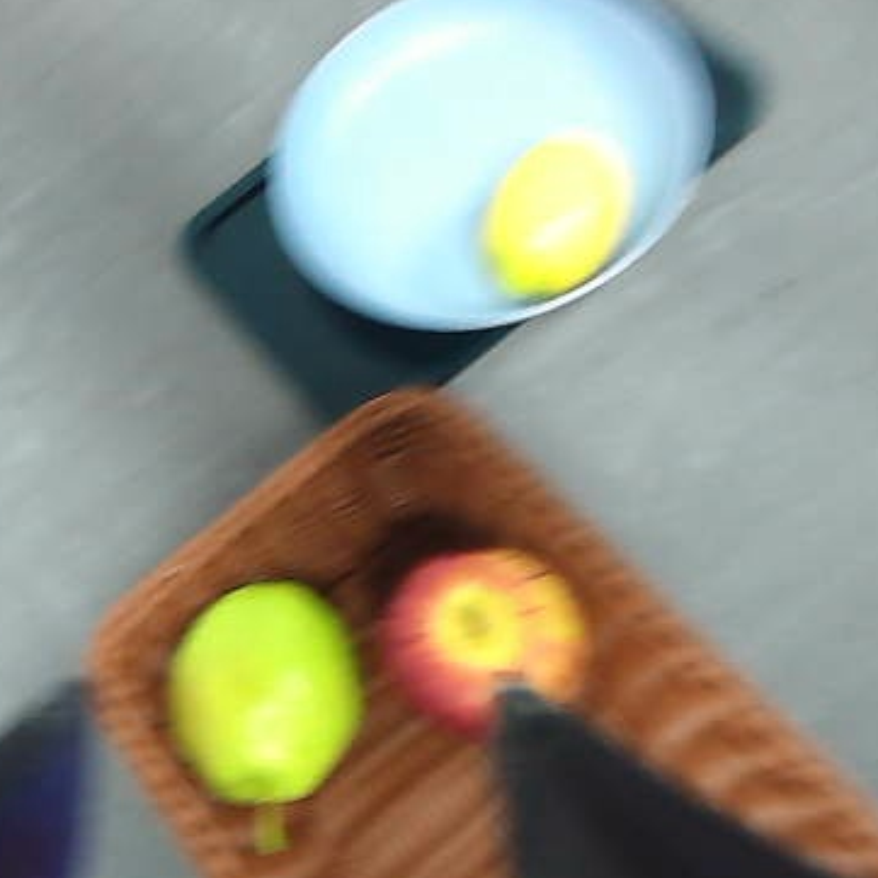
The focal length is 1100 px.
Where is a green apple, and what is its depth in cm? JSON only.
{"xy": [265, 699], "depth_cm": 41.1}
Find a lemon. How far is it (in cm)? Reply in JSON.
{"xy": [556, 219], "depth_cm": 48.3}
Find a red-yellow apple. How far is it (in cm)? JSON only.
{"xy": [476, 622], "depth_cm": 40.1}
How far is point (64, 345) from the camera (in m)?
0.598
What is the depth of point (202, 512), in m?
0.538
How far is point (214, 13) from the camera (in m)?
0.656
